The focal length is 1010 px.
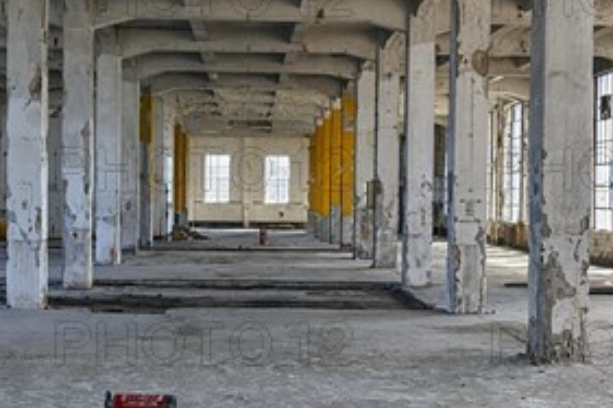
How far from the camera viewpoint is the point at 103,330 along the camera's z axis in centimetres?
1065

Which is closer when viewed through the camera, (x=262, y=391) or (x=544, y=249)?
(x=262, y=391)

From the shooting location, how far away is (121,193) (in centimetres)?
2256

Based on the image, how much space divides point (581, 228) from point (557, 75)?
1.36 metres

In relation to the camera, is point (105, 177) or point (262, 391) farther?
point (105, 177)

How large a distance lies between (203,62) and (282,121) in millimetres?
17101

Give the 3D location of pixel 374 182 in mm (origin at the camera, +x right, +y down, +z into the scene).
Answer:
(1399, -450, 21086)

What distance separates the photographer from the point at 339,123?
29421mm

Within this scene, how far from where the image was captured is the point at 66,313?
12.2 metres

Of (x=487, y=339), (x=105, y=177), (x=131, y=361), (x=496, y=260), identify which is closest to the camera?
(x=131, y=361)

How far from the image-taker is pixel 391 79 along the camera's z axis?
67.1 feet

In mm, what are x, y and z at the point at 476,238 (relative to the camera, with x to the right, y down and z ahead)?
(2107, 436, 12614)

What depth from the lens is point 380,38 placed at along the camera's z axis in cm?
2044

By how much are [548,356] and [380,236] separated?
1209 cm

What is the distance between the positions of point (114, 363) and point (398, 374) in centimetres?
241

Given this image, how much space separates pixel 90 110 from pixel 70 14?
1523 mm

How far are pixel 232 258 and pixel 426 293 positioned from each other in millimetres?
9203

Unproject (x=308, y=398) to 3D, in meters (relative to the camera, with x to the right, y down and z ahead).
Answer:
(0.01, 1.39, 7.20)

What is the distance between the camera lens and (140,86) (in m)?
25.7

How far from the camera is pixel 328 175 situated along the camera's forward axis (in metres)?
32.7

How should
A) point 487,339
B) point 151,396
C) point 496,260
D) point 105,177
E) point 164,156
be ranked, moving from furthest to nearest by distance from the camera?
point 164,156
point 496,260
point 105,177
point 487,339
point 151,396

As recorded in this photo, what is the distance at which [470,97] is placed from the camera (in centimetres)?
1249

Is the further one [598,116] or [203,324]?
[598,116]
